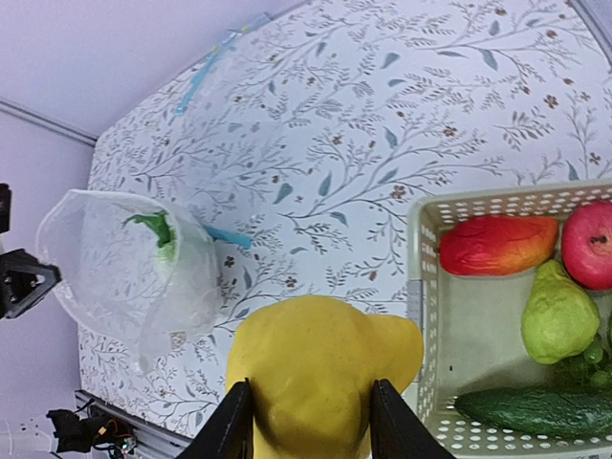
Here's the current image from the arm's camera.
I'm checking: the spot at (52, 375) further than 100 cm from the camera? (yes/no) no
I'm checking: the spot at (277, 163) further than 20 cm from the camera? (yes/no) yes
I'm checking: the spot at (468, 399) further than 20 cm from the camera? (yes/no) yes
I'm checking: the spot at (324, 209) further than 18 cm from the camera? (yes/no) yes
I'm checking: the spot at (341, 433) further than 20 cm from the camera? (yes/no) no
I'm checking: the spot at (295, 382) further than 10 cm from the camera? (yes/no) no
